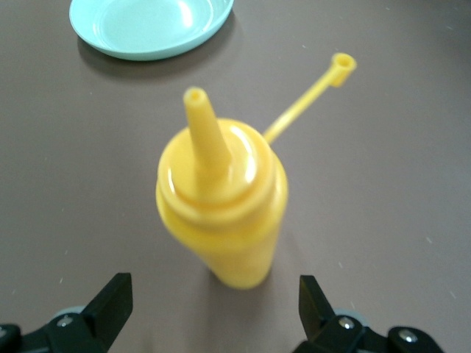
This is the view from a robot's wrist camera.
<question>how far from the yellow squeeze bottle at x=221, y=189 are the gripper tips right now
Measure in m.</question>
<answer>Distance is 0.098 meters.</answer>
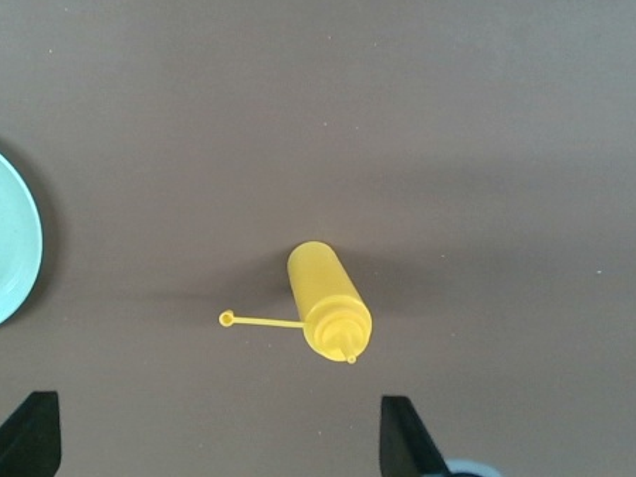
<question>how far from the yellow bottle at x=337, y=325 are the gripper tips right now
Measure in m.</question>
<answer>Distance is 0.211 meters.</answer>
